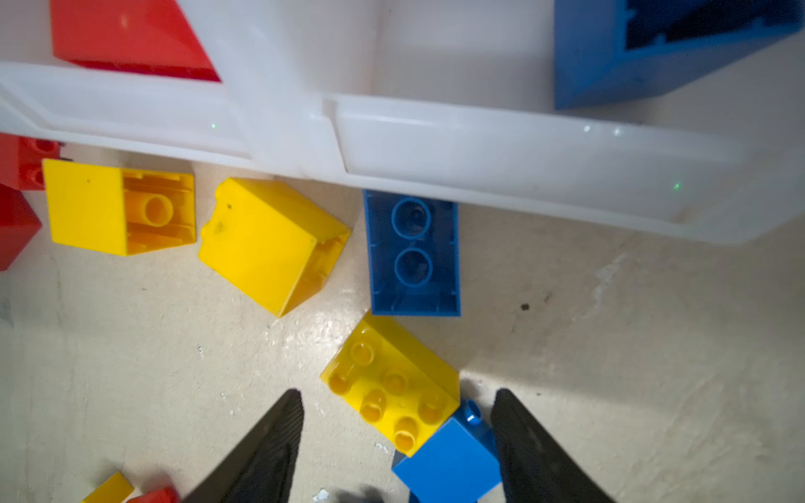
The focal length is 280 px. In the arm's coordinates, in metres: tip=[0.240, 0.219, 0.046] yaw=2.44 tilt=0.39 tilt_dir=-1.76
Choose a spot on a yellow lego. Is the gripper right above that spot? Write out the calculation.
Yellow lego: at (272, 242)
Where the gripper would land: (407, 385)
Gap right in the image ≈ -0.045 m
Gap up in the image ≈ 0.051 m
Image right, in the arm's axes = (cos(yaw), sin(yaw)) = (cos(2.44), sin(2.44)) = (-0.764, 0.645)
Image up, in the arm's axes = (-sin(yaw), cos(yaw)) = (-0.645, -0.764)
Move = gap right × image right + gap up × image up = -0.045 × (-0.764, 0.645) + 0.051 × (-0.645, -0.764) = (0.001, -0.068) m
New position = tip + move = (0.240, 0.219) + (0.001, -0.068) = (0.241, 0.151) m
Length of the move = √(0.001² + (-0.068)²) = 0.068 m
Lined up (within 0.02 m)? 0.068 ≥ 0.02, so no
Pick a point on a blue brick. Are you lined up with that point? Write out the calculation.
Blue brick: at (451, 472)
Where the gripper would land: (407, 385)
Gap right in the image ≈ 0.018 m
Gap up in the image ≈ -0.037 m
Image right, in the arm's axes = (cos(yaw), sin(yaw)) = (cos(2.44), sin(2.44)) = (-0.764, 0.645)
Image up, in the arm's axes = (-sin(yaw), cos(yaw)) = (-0.645, -0.764)
Move = gap right × image right + gap up × image up = 0.018 × (-0.764, 0.645) + (-0.037) × (-0.645, -0.764) = (0.010, 0.040) m
New position = tip + move = (0.240, 0.219) + (0.010, 0.040) = (0.250, 0.259) m
Length of the move = √(0.010² + 0.040²) = 0.041 m
Lined up (within 0.02 m)? 0.041 ≥ 0.02, so no
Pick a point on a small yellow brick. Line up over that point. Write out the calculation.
Small yellow brick: at (115, 486)
Where the gripper would land: (407, 385)
Gap right in the image ≈ -0.186 m
Gap up in the image ≈ -0.099 m
Image right, in the arm's axes = (cos(yaw), sin(yaw)) = (cos(2.44), sin(2.44)) = (-0.764, 0.645)
Image up, in the arm's axes = (-sin(yaw), cos(yaw)) = (-0.645, -0.764)
Move = gap right × image right + gap up × image up = -0.186 × (-0.764, 0.645) + (-0.099) × (-0.645, -0.764) = (0.206, -0.044) m
New position = tip + move = (0.240, 0.219) + (0.206, -0.044) = (0.446, 0.175) m
Length of the move = √(0.206² + (-0.044)²) = 0.211 m
Lined up before the move (within 0.02 m)? 0.211 ≥ 0.02, so no
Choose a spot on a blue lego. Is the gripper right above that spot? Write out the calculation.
Blue lego: at (412, 226)
Where the gripper would land: (407, 385)
Gap right in the image ≈ 0.002 m
Gap up in the image ≈ 0.057 m
Image right, in the arm's axes = (cos(yaw), sin(yaw)) = (cos(2.44), sin(2.44)) = (-0.764, 0.645)
Image up, in the arm's axes = (-sin(yaw), cos(yaw)) = (-0.645, -0.764)
Move = gap right × image right + gap up × image up = 0.002 × (-0.764, 0.645) + 0.057 × (-0.645, -0.764) = (-0.038, -0.042) m
New position = tip + move = (0.240, 0.219) + (-0.038, -0.042) = (0.202, 0.177) m
Length of the move = √((-0.038)² + (-0.042)²) = 0.057 m
Lined up (within 0.02 m)? 0.057 ≥ 0.02, so no
